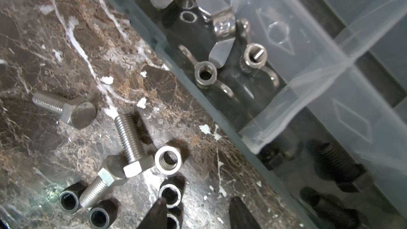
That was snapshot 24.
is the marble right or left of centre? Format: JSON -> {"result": "left"}
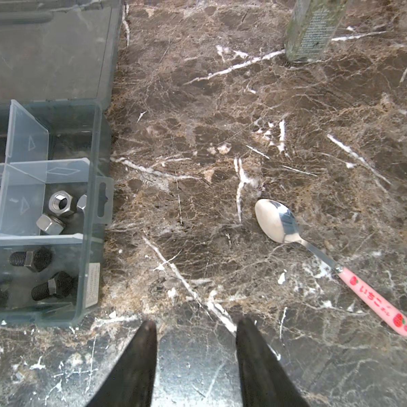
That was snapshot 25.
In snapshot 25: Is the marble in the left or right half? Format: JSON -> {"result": "right"}
